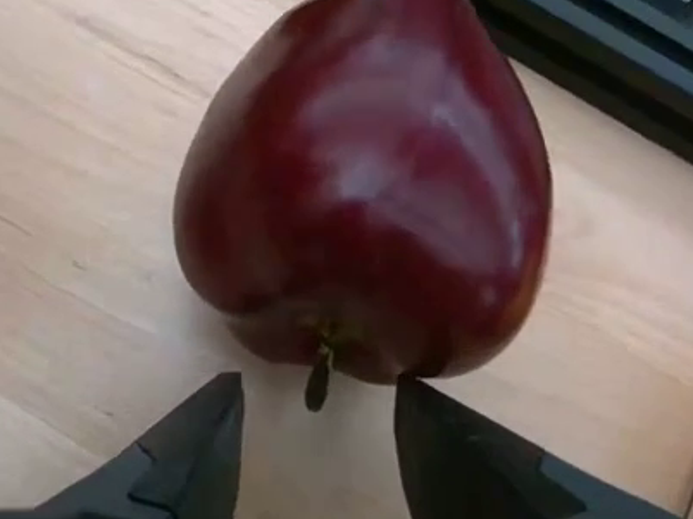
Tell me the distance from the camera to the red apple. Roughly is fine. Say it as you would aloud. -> three inches
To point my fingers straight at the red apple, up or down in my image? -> up
